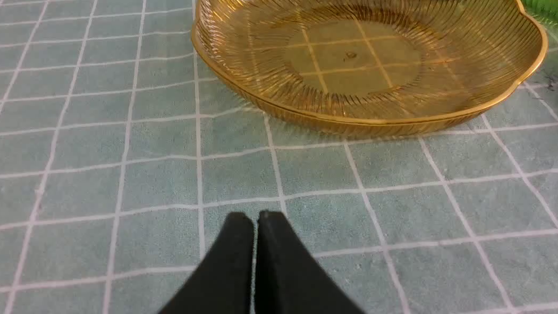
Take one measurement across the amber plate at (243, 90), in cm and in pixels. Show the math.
True span ≈ 23.4 cm
Edges: (196, 2), (528, 76)
Span in the image = √((528 - 196)² + (76 - 2)²) = 340 px
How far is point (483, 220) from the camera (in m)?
0.26
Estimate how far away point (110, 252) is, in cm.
25.3
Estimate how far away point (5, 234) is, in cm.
26.4
